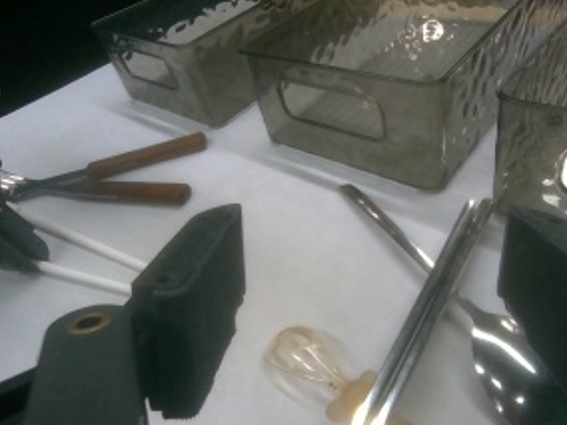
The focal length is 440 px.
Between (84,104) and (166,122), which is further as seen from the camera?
(84,104)

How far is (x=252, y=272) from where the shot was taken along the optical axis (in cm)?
25.3

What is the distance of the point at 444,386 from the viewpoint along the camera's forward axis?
7.02 inches

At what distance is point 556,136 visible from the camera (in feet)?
0.587

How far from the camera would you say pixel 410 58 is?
0.392m

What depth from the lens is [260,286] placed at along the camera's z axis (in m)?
0.244

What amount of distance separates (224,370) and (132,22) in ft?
1.209

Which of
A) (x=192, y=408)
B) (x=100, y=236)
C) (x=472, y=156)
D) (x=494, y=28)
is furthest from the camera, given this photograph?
(x=100, y=236)

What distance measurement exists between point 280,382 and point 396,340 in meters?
0.057

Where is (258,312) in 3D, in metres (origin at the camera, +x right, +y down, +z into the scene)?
(-0.012, 0.052, 0.232)

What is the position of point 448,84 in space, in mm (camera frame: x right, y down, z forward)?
(85, -66, 215)

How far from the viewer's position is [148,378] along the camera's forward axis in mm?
69

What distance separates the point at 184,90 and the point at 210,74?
0.104 ft

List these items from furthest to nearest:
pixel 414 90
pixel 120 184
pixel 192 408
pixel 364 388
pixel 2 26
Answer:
pixel 2 26, pixel 120 184, pixel 414 90, pixel 364 388, pixel 192 408

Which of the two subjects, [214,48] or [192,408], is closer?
[192,408]

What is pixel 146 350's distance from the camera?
0.068m

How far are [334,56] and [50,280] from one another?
275 millimetres

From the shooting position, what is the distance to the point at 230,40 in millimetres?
357

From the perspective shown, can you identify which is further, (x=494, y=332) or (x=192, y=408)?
(x=494, y=332)

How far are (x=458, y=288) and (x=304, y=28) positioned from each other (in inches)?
9.22

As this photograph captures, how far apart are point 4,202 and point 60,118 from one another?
0.212 meters

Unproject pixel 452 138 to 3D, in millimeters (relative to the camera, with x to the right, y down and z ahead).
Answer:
(99, -43, 243)

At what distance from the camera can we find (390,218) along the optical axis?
0.257m
